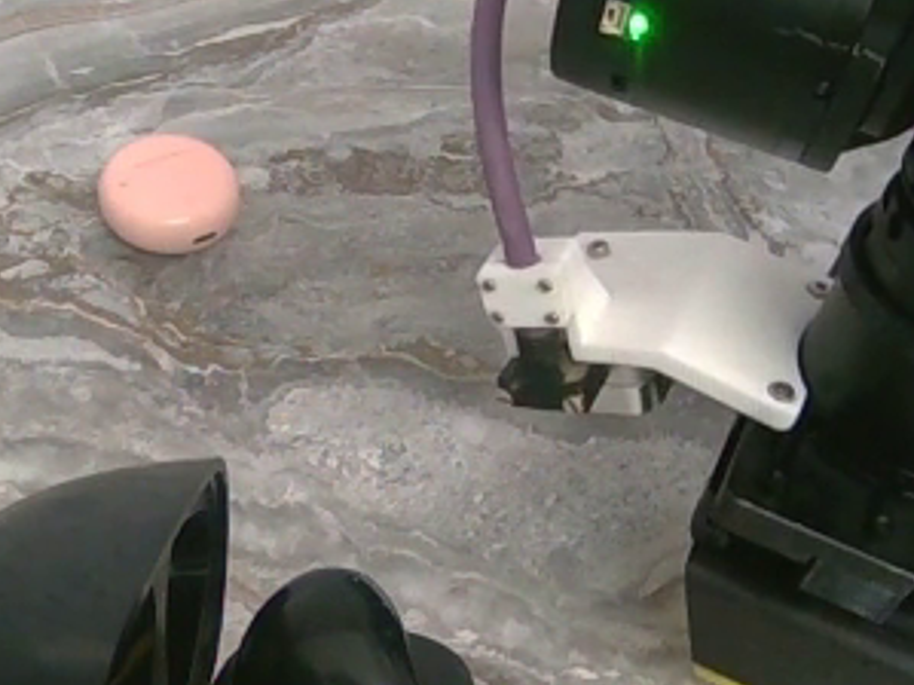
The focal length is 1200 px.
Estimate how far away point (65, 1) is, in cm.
50.9
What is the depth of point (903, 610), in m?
0.268
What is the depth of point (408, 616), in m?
0.340
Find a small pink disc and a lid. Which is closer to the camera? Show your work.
Small pink disc: pixel (169, 191), depth ≈ 41.3 cm
Lid: pixel (53, 674), depth ≈ 6.6 cm
Comparison: 6.6 < 41.3
Closer to the camera: lid
